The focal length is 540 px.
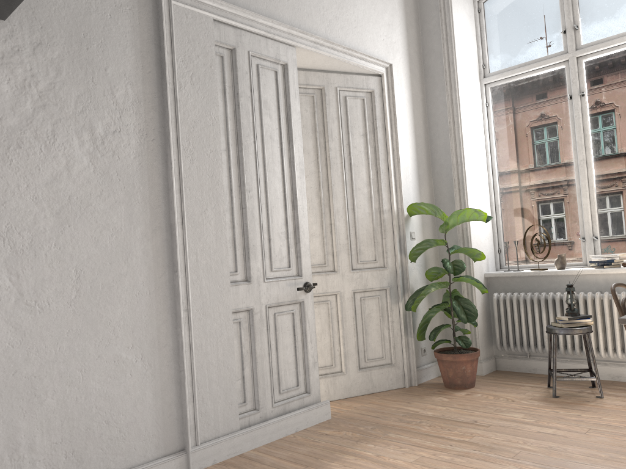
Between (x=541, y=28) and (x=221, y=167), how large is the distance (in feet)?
11.6

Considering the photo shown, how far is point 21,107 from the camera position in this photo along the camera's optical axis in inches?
104

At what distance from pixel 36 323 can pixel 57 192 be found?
2.16ft

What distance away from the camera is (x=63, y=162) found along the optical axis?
2.78m

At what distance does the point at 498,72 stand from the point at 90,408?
4.72 meters

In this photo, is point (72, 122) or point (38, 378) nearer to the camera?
point (38, 378)

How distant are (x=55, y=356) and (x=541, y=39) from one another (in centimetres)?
488

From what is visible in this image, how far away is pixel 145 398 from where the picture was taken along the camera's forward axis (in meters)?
3.00

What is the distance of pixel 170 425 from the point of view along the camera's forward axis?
3.10 m

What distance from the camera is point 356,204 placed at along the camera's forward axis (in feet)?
15.6

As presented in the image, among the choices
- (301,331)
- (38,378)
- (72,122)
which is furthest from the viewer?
(301,331)

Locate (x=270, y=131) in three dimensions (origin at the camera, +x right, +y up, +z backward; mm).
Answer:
(-306, 776, -3908)

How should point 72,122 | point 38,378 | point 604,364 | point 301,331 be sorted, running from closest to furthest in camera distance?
point 38,378, point 72,122, point 301,331, point 604,364

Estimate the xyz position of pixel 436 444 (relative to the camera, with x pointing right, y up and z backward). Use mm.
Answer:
(762, -1264, -3336)

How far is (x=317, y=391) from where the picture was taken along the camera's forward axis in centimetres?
402

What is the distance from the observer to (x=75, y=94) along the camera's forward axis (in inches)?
112

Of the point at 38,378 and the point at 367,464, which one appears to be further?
the point at 367,464

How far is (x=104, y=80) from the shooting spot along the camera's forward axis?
2.98 metres

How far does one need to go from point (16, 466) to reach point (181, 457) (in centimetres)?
88

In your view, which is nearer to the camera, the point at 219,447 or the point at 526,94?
the point at 219,447

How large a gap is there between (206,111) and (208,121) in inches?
2.5

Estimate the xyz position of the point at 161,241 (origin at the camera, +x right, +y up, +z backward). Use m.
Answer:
(-0.88, -0.01, -3.15)

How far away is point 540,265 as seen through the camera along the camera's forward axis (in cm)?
516
